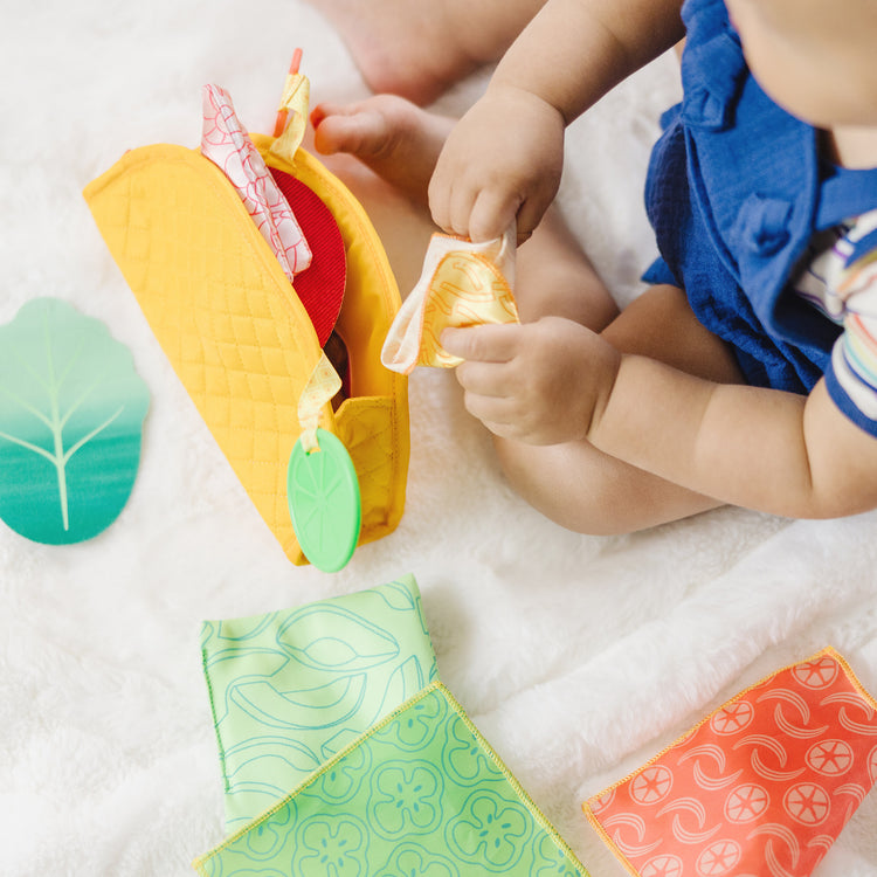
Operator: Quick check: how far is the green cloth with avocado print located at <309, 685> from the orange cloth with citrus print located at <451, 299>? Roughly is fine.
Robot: Around 7 in.
